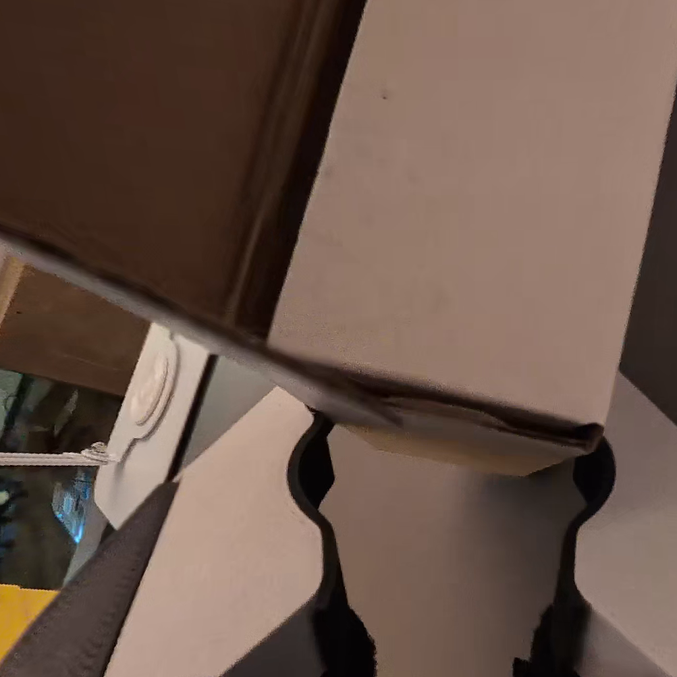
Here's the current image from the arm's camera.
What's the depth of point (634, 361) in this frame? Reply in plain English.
It's roughly 14.8 cm from the lens.

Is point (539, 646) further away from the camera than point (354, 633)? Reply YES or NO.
NO

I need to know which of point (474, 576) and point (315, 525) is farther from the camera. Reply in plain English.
Point (474, 576) is the more distant one.

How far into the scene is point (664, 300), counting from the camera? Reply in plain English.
It's 14.7 cm away.

